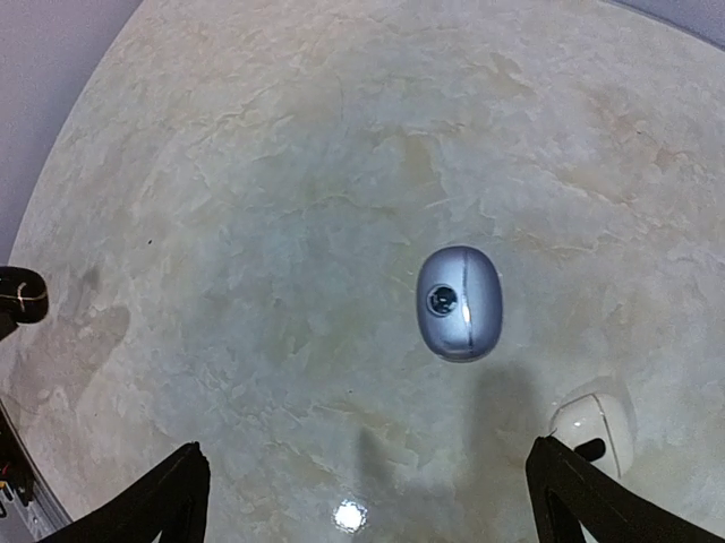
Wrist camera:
(1) Depth estimate for the spot at pixel 273,117, please. No need to be exact.
Solution: 30 centimeters
(2) Which is farther out, the spot at pixel 241,201 or the spot at pixel 346,360?
Solution: the spot at pixel 241,201
(3) Estimate the distance from the camera to the spot at pixel 496,160. No need to be exact.
Solution: 24 centimeters
(4) distance from camera to the spot at pixel 297,227? No need to be exact.
Solution: 27 centimeters
